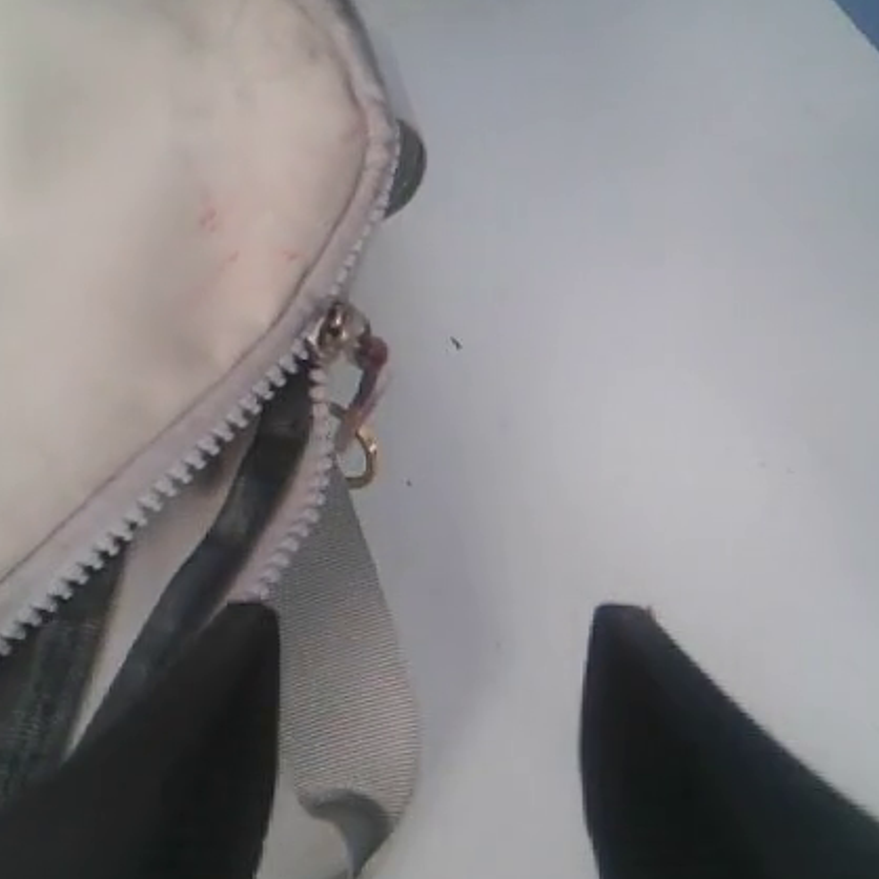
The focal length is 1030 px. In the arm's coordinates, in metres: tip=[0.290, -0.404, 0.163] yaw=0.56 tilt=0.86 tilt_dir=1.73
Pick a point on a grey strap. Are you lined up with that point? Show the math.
Grey strap: pixel (366, 779)
Going straight down, the gripper lands at: (163, 760)
Gap right in the image ≈ 0.046 m
Gap up in the image ≈ -0.003 m
Image right, in the arm's axes = (cos(yaw), sin(yaw)) = (cos(0.56), sin(0.56)) = (0.847, 0.531)
Image up, in the arm's axes = (-sin(yaw), cos(yaw)) = (-0.531, 0.847)
Move = gap right × image right + gap up × image up = 0.046 × (0.847, 0.531) + (-0.003) × (-0.531, 0.847) = (0.041, 0.022) m
Target = tip + move = (0.290, -0.404) + (0.041, 0.022) = (0.331, -0.382) m
Length of the move = √(0.041² + 0.022²) = 0.047 m
Lined up (within 0.02 m)? 0.047 ≥ 0.02, so no
